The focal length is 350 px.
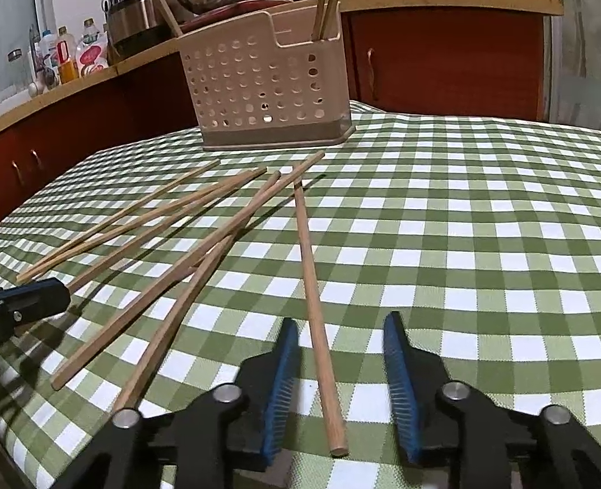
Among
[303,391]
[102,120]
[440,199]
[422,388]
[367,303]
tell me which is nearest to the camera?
[422,388]

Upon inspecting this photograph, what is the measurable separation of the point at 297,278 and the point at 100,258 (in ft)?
0.545

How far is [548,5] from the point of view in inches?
14.36

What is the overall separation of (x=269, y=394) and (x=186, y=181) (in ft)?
0.932

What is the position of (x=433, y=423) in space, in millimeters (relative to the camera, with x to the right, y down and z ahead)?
(30, 43, 69)

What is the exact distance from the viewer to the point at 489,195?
0.206 metres

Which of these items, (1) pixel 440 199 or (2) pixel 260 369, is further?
(1) pixel 440 199

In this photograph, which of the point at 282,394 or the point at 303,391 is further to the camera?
the point at 303,391

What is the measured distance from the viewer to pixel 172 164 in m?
0.395

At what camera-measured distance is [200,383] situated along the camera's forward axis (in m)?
0.131

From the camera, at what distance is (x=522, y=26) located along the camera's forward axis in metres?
0.426

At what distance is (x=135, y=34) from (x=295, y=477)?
3.971ft

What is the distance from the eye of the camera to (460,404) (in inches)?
2.79

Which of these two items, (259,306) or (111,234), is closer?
(259,306)

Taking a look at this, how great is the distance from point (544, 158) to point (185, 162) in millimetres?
379

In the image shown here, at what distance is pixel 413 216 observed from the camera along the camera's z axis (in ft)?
0.666

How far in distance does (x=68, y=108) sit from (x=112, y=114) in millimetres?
163

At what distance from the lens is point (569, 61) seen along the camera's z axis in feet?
2.994

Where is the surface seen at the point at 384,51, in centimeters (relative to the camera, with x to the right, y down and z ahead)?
(15.2, -37.0, 57.2)

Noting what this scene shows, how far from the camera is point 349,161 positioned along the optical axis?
28.9 cm

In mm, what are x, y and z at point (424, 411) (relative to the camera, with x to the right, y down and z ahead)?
(29, 41, 73)

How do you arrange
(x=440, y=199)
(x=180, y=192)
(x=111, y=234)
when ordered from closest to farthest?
(x=440, y=199) → (x=111, y=234) → (x=180, y=192)
